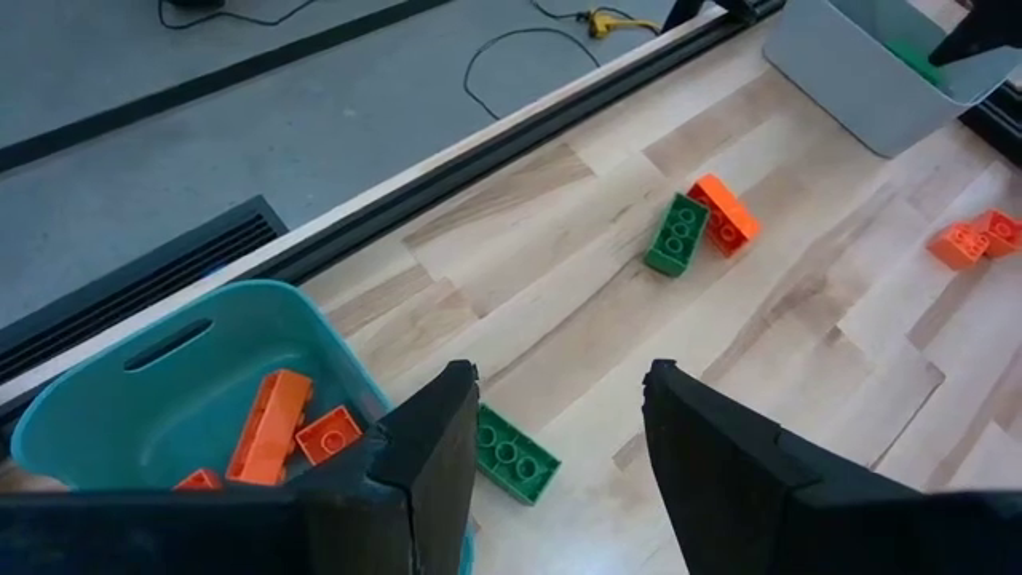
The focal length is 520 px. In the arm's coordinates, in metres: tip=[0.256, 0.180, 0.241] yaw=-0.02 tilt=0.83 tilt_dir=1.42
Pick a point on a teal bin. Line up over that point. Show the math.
Teal bin: pixel (95, 400)
Going straight down, the gripper lands at: (475, 498)
Error right in the picture ~ -0.205 m
Error up in the picture ~ 0.037 m
Picture right, in the arm's axes = (cos(yaw), sin(yaw)) = (cos(-0.02), sin(-0.02)) = (1.000, -0.020)
Picture up, in the arm's axes = (-sin(yaw), cos(yaw)) = (0.020, 1.000)
Move = error right * picture right + error up * picture up = -0.205 * (1.000, -0.020) + 0.037 * (0.020, 1.000) = (-0.204, 0.041) m
Target = tip + move = (0.256, 0.180) + (-0.204, 0.041) = (0.052, 0.221) m
Distance to move = sqrt((-0.204)**2 + 0.041**2) = 0.208 m
Already lined up (within 0.02 m)? 0.208 >= 0.02, so no
